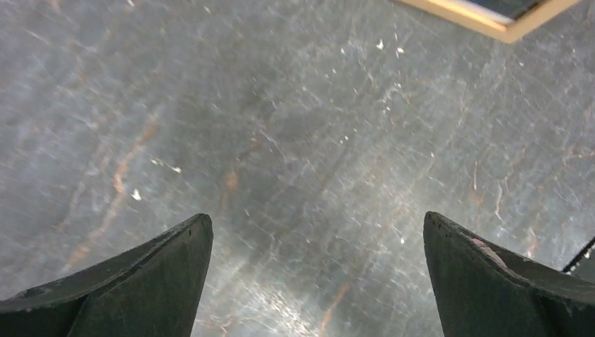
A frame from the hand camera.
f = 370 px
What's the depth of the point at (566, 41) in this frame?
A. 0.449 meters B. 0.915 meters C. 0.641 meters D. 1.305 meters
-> A.
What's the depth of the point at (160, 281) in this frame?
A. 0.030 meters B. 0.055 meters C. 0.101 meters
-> C.
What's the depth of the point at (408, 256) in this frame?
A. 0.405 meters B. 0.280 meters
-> A.
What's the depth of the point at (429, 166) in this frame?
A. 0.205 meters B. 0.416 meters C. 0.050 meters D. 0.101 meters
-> B.
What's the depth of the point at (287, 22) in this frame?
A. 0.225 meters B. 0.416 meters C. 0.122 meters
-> B.
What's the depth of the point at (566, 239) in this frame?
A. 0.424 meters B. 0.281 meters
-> A.
